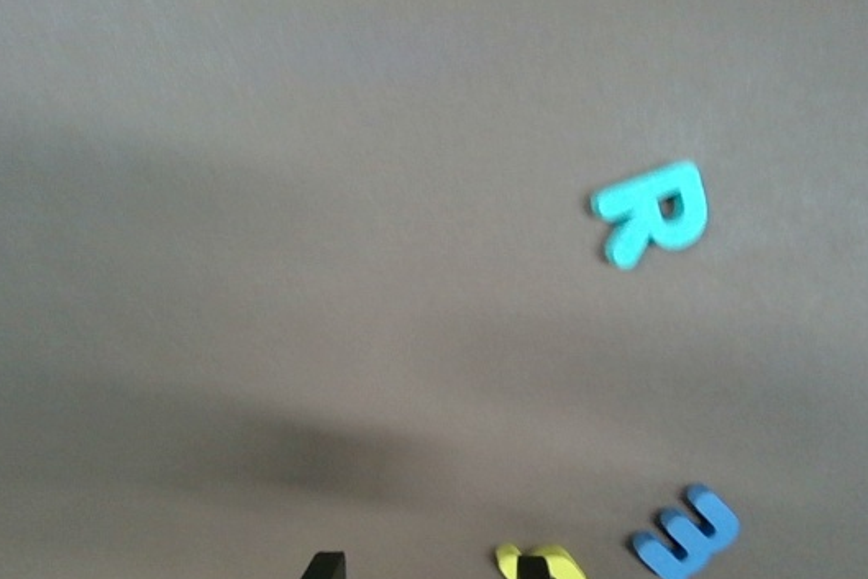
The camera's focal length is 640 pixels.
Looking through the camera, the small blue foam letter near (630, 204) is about 0.202 metres away.
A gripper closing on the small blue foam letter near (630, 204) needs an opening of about 0.030 metres.
